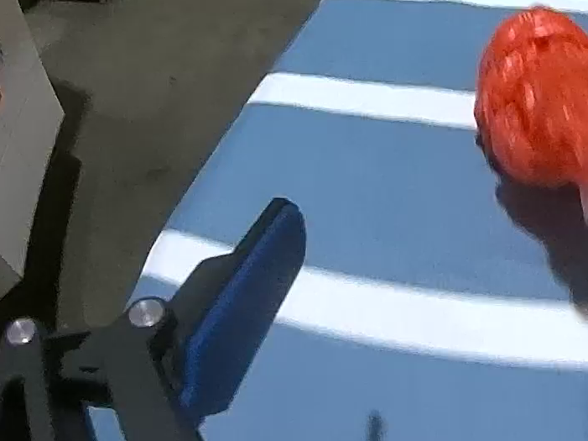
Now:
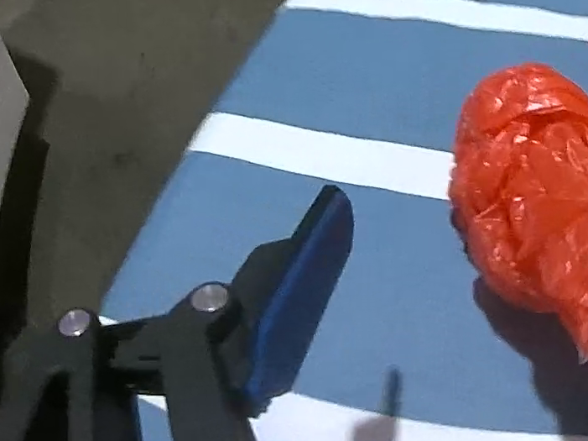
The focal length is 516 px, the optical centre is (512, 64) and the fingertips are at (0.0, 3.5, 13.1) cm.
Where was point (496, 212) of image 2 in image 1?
[512, 110]
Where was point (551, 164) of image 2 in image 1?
[555, 72]
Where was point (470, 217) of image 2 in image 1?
[491, 122]
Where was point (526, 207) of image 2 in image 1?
[536, 101]
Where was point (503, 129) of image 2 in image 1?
[516, 50]
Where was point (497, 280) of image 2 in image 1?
[514, 164]
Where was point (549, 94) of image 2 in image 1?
[552, 25]
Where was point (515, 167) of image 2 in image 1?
[527, 75]
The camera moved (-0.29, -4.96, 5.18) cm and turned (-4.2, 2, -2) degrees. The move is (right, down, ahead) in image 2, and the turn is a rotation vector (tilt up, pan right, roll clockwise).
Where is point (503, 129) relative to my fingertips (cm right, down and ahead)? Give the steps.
In image 1: (516, 50)
Lens distortion: small
With the camera's turn undone = (516, 50) rotated by (4.2, -2, 2) degrees = (499, 12)
Disparity in y = 12 - 129 = -117 px
Pixels from centre = 12 - 64 = -52 px
Depth = (focal length * move down - pixels from centre * move ahead) / disparity = (516 * (-4.96) - (-52) * 5.18) / (-117) = (-2559.36 - (-269.36)) / (-117) = -2290 / (-117) = 19.6 cm
Right of the camera = (x - centre x) * depth / focal length = (503 - 512) * 19.6 / 516 = -0.3 cm
Down from the camera = (y - centre y) * depth / focal length = (129 - 64) * 19.6 / 516 = 2.5 cm
From the fingertips = (right, down, depth) - fingertips = (-0.3, 2.5, 19.6) - (0.0, 3.5, 13.1) = (-0.3, -1.0, 6.5) cm
Between the fingers? no
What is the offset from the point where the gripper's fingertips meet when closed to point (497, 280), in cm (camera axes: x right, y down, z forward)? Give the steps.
In image 1: (514, 164)
Lens distortion: too large to triangulate
Depth ≈ 16.4 cm
Right of the camera ≈ -0.5 cm
Down from the camera ≈ 7.3 cm
From the fingertips = (right, down, depth) - fingertips = (-0.5, 7.3, 16.4) - (0.0, 3.5, 13.1) = (-0.5, 3.8, 3.3) cm
Between the fingers? no
